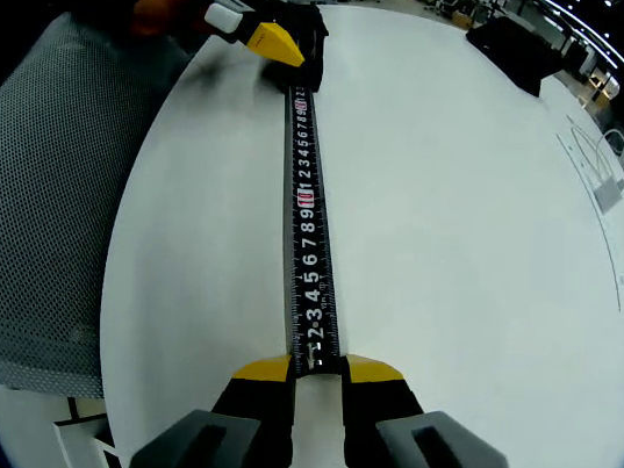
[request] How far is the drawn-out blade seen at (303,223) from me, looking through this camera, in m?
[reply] roughly 0.143 m
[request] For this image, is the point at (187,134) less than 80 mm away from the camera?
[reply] no
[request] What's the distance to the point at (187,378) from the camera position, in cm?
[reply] roughly 11.6 cm
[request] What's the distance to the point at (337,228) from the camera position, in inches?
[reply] roughly 6.1 in
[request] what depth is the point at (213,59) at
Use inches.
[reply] roughly 10.3 in
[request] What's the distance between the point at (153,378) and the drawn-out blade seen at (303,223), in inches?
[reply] roughly 5.5 in
